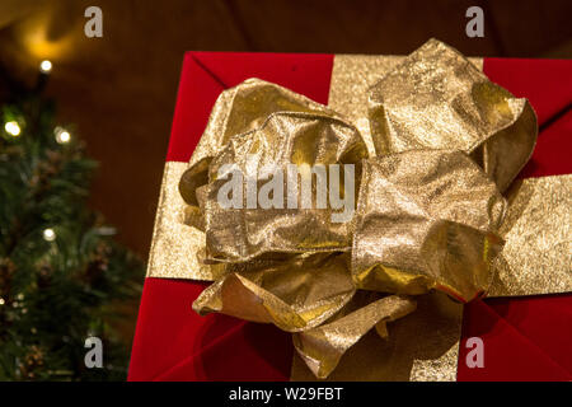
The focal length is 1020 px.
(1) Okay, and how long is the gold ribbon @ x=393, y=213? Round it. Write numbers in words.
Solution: seventeen centimetres
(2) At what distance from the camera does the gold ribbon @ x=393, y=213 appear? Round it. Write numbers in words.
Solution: forty-four centimetres
